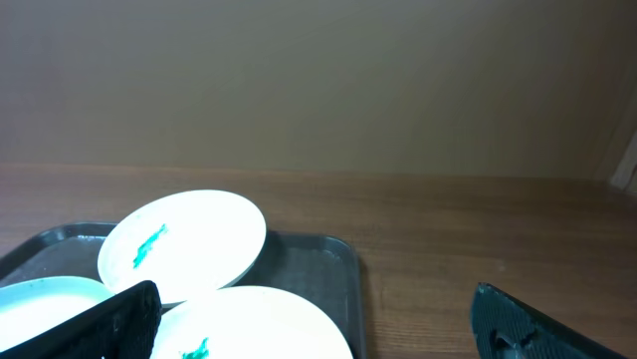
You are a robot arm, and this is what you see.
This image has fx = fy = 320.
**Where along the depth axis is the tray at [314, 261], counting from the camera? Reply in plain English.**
It's about 38.7cm away.

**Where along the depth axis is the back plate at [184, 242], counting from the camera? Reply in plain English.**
It's about 40.7cm away.

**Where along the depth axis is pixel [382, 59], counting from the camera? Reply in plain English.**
It's about 53.8cm away.

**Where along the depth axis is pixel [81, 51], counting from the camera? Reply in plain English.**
It's about 55.2cm away.

